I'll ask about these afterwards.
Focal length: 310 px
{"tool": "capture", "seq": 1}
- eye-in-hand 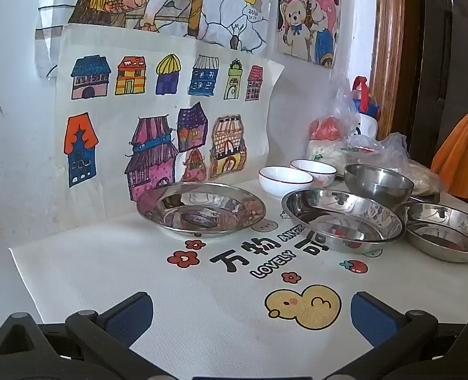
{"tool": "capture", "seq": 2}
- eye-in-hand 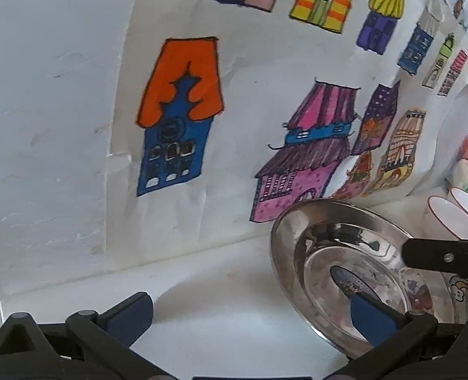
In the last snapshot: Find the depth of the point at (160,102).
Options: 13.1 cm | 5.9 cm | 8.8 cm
13.1 cm
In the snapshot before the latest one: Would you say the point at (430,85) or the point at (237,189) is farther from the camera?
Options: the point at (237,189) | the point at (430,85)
the point at (430,85)
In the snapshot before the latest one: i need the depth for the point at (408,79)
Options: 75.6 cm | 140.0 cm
75.6 cm
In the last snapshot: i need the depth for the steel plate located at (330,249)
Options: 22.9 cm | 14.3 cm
22.9 cm
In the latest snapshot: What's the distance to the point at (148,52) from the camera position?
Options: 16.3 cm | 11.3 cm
11.3 cm
